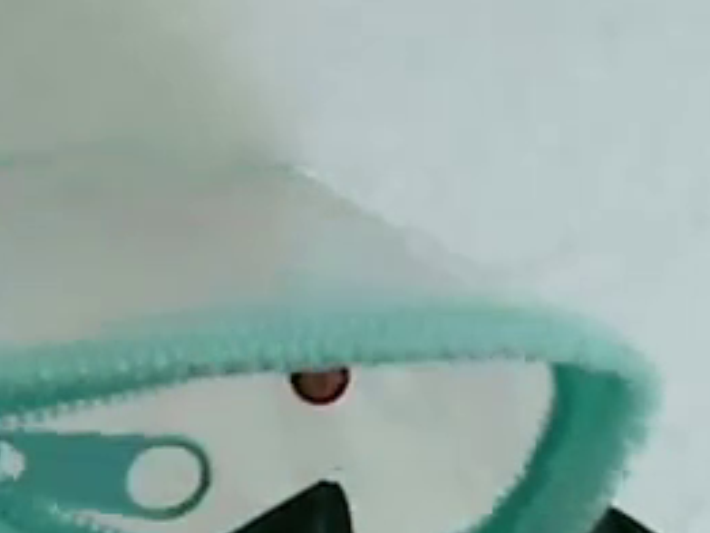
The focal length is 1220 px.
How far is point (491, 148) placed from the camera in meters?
0.298

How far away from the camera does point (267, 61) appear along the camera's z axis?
0.952 feet

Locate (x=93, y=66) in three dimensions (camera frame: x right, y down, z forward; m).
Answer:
(-0.059, -0.045, 0.284)

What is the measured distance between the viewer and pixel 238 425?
0.294 m

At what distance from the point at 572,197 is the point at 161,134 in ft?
0.328

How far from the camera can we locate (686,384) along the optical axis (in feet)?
1.001

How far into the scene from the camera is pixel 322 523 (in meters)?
0.135

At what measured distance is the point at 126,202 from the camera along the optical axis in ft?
0.939

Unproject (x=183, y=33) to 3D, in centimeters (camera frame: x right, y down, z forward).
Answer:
(-3.9, -5.3, 28.7)

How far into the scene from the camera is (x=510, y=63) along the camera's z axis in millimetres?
300

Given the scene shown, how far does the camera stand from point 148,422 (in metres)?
0.289

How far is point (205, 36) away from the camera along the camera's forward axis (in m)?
0.288

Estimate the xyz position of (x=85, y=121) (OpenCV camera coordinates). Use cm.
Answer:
(-6.1, -3.3, 28.3)

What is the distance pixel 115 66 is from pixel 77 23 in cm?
1.3
